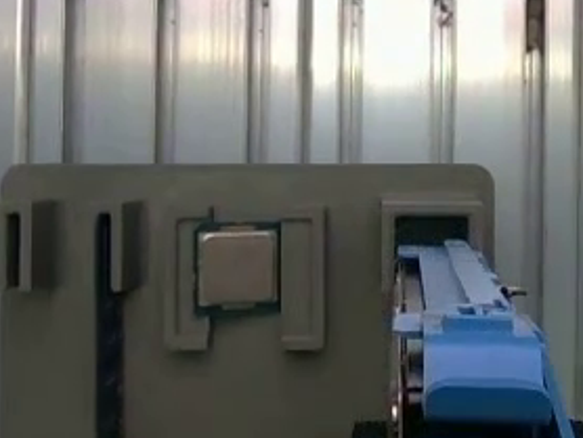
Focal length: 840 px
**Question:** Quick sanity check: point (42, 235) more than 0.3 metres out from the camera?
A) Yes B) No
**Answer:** A) Yes

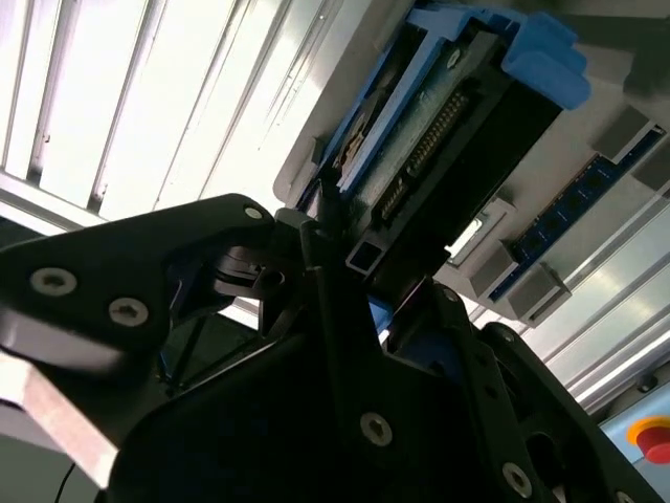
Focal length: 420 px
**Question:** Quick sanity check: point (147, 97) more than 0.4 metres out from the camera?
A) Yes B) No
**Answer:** B) No

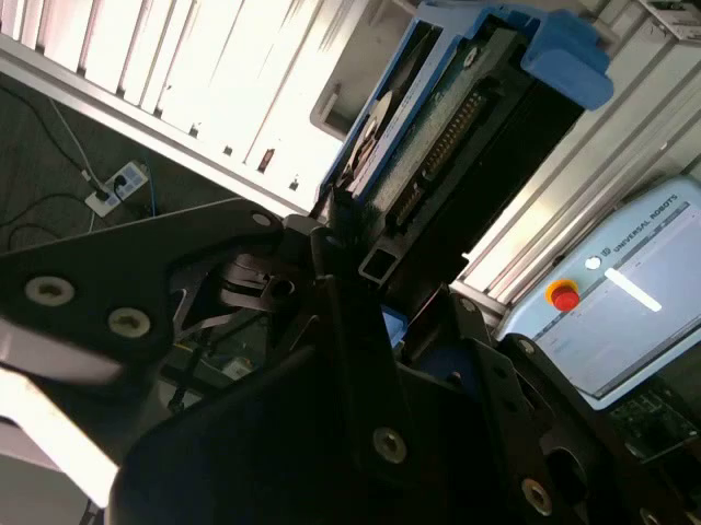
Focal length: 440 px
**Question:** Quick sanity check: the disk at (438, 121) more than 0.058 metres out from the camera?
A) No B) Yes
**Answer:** B) Yes

